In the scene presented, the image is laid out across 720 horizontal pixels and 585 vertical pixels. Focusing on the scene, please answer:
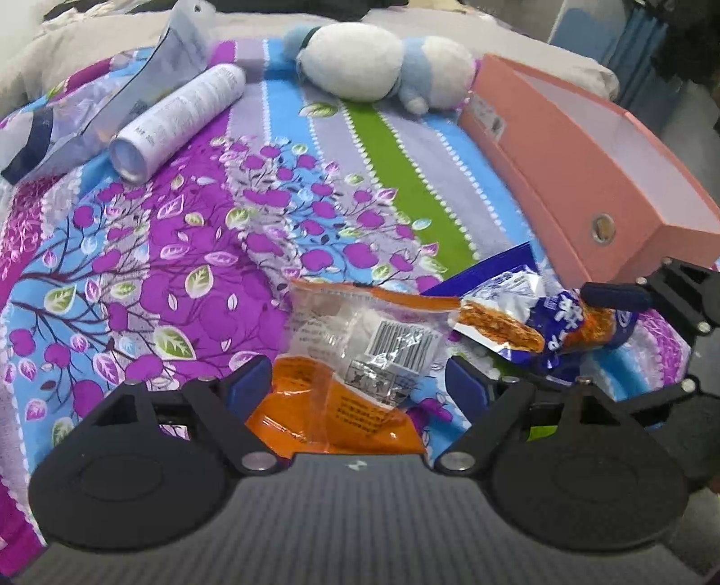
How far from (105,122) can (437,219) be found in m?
0.326

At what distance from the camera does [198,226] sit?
229 millimetres

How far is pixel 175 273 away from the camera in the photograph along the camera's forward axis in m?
0.192

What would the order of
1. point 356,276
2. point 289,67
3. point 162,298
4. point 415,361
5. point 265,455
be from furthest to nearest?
1. point 289,67
2. point 356,276
3. point 162,298
4. point 415,361
5. point 265,455

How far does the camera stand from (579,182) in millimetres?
231

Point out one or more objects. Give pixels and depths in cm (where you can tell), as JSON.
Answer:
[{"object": "white tube", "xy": [180, 121], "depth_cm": 26.4}, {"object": "orange-and-clear snack packet", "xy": [360, 360]}, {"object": "flowered bedspread", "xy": [157, 252], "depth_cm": 19.9}, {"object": "plush toy", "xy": [369, 63], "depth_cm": 33.3}]

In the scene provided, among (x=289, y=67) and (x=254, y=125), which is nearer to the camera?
(x=254, y=125)

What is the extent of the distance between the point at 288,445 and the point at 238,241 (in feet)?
0.450

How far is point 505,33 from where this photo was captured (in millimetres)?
728

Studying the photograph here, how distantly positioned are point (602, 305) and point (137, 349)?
11.71 inches

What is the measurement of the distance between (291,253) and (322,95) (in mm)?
269

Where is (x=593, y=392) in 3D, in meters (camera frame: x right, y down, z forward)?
(0.071, 0.033, 0.080)

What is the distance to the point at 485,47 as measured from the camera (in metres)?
0.550

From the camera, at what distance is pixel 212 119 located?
0.332m

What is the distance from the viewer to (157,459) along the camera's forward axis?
0.171 feet

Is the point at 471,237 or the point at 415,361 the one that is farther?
the point at 471,237

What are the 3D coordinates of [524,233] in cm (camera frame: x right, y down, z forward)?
(15.5, -4.6, 29.0)

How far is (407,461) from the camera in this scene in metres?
0.060
